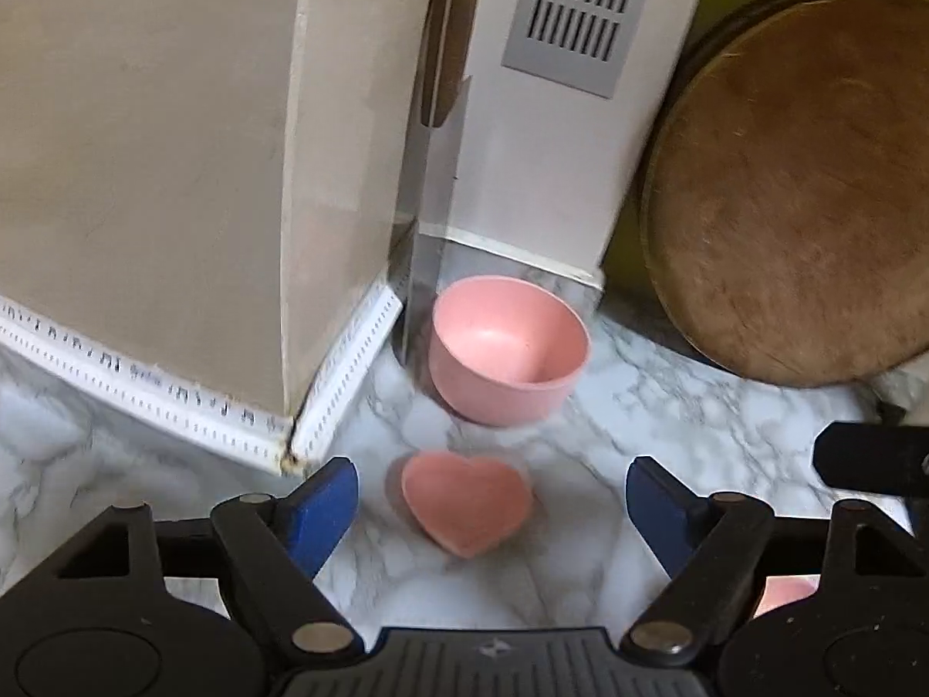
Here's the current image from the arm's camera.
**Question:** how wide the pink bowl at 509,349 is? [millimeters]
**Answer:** Approximately 110 mm.

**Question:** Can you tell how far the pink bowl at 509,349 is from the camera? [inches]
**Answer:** Approximately 17.3 in.

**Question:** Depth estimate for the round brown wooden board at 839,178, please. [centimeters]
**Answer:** Approximately 36.0 cm.

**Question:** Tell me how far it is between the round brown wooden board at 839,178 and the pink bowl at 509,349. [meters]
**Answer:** roughly 0.285 m

